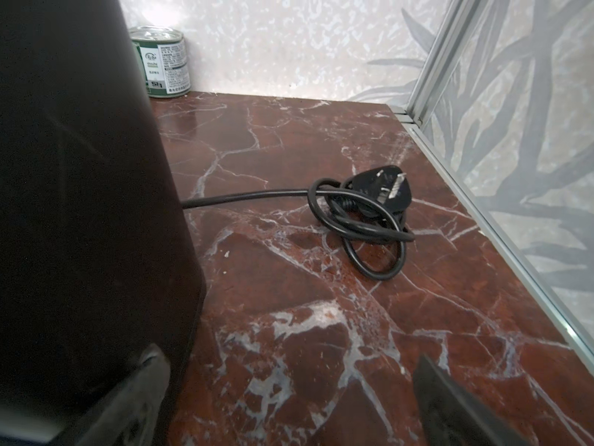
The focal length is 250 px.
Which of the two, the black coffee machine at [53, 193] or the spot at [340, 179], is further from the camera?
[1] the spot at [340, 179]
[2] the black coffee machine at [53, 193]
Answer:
[1] the spot at [340, 179]
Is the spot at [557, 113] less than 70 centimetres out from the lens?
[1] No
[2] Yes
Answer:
[2] Yes
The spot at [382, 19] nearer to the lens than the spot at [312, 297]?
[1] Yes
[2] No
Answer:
[2] No
